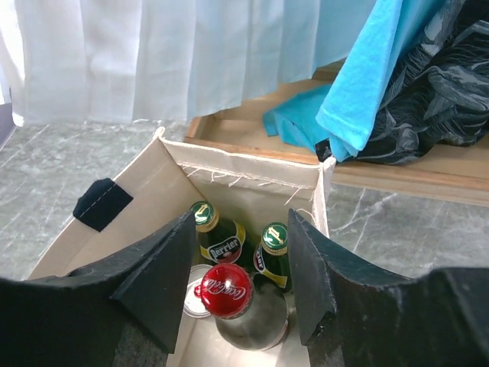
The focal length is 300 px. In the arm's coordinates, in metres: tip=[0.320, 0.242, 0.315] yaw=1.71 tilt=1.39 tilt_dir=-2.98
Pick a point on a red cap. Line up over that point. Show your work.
Red cap: at (226, 287)
Spot straight below the gripper: (281, 303)
Offset right in the image ≈ -0.010 m
Offset up in the image ≈ -0.029 m (measured in the arm's xy plane; from this camera angle, the point appears above the landing spot)
Image right, in the arm's axes = (cos(yaw), sin(yaw)) = (cos(1.71), sin(1.71)) = (-0.139, 0.990)
Image up, in the arm's axes = (-sin(yaw), cos(yaw)) = (-0.990, -0.139)
Move = offset right × image right + offset up × image up = -0.010 × (-0.139, 0.990) + (-0.029) × (-0.990, -0.139) = (0.030, -0.006) m
New position = tip + move = (0.320, 0.242) + (0.030, -0.006) = (0.350, 0.236) m
Distance to move = √(0.030² + (-0.006)²) = 0.031 m
Lined up before moving (within 0.02 m)? 0.031 ≥ 0.02, so no
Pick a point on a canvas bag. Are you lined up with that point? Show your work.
Canvas bag: at (254, 190)
Spot straight below the gripper: (281, 303)
Offset right in the image ≈ -0.005 m
Offset up in the image ≈ 0.063 m
Image right, in the arm's axes = (cos(yaw), sin(yaw)) = (cos(1.71), sin(1.71)) = (-0.139, 0.990)
Image up, in the arm's axes = (-sin(yaw), cos(yaw)) = (-0.990, -0.139)
Move = offset right × image right + offset up × image up = -0.005 × (-0.139, 0.990) + 0.063 × (-0.990, -0.139) = (-0.062, -0.014) m
New position = tip + move = (0.320, 0.242) + (-0.062, -0.014) = (0.258, 0.228) m
Distance to move = √((-0.062)² + (-0.014)²) = 0.064 m
Lined up (within 0.02 m)? 0.064 ≥ 0.02, so no
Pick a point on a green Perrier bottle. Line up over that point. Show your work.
Green Perrier bottle: at (225, 241)
Spot straight below the gripper: (281, 303)
Offset right in the image ≈ -0.048 m
Offset up in the image ≈ 0.046 m
Image right, in the arm's axes = (cos(yaw), sin(yaw)) = (cos(1.71), sin(1.71)) = (-0.139, 0.990)
Image up, in the arm's axes = (-sin(yaw), cos(yaw)) = (-0.990, -0.139)
Move = offset right × image right + offset up × image up = -0.048 × (-0.139, 0.990) + 0.046 × (-0.990, -0.139) = (-0.039, -0.054) m
New position = tip + move = (0.320, 0.242) + (-0.039, -0.054) = (0.281, 0.188) m
Distance to move = √((-0.039)² + (-0.054)²) = 0.067 m
Lined up before moving (within 0.02 m)? 0.067 ≥ 0.02, so no
